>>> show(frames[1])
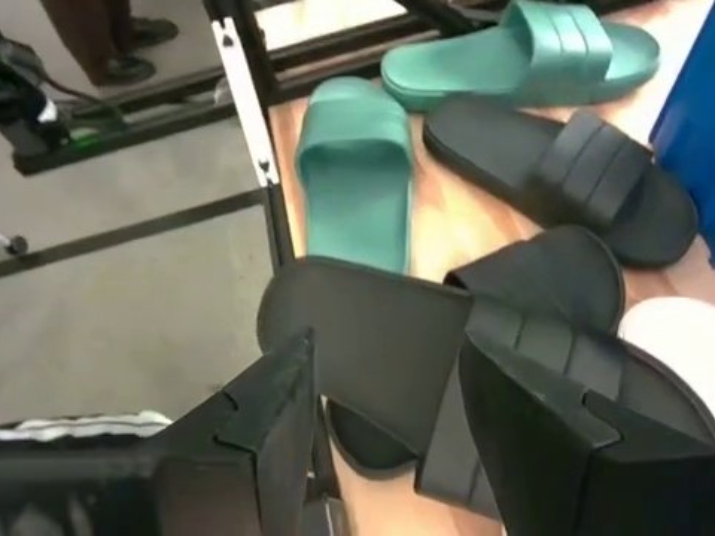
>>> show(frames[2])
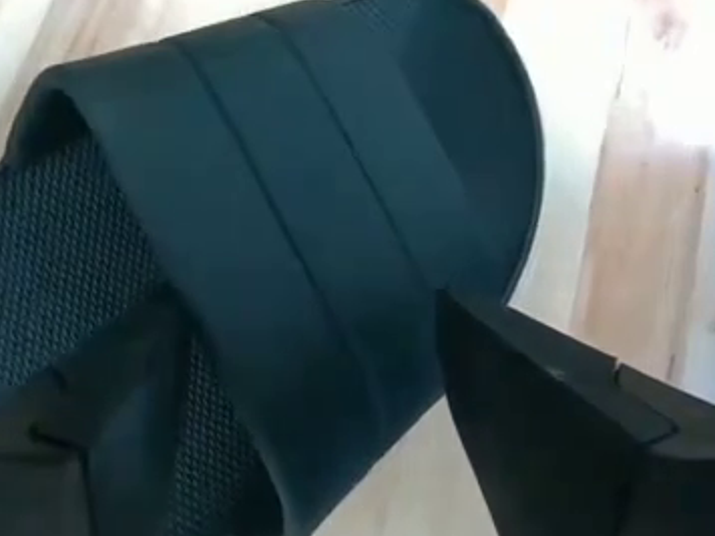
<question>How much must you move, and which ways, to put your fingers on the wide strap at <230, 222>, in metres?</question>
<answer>My fingers reach the wide strap at <230, 222> once I move 0.017 meters left, 0.015 meters up and 0.002 meters forward.</answer>
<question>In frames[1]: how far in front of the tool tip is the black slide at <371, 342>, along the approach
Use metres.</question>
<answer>The along-axis distance from the fingertips to the black slide at <371, 342> works out to 0.158 meters.</answer>
